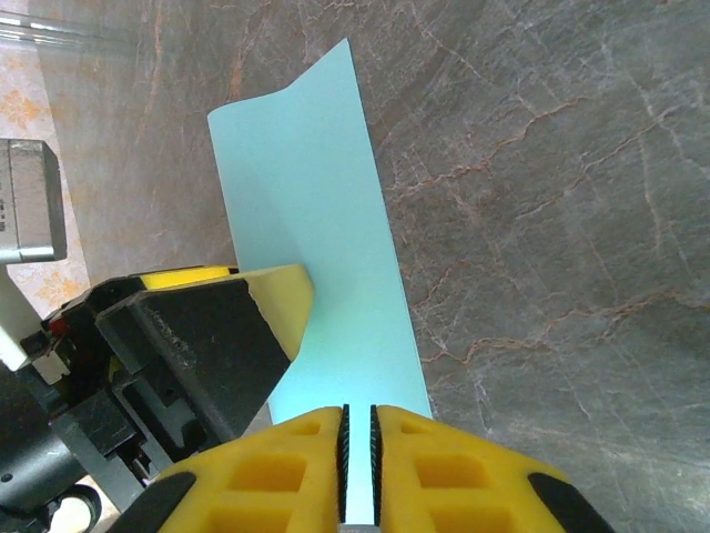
Measure the spot at pixel (507,163) to the spot at pixel (605,498), straight line. I need it in cm. Number only.
Answer:
9.4
What's the camera depth reading for the spot at pixel (68,230) (cm)? Number only.
Answer:
64.0
Depth comparison between the spot at pixel (114,102) and the spot at pixel (507,163): which is farther?
Answer:
spot at pixel (114,102)
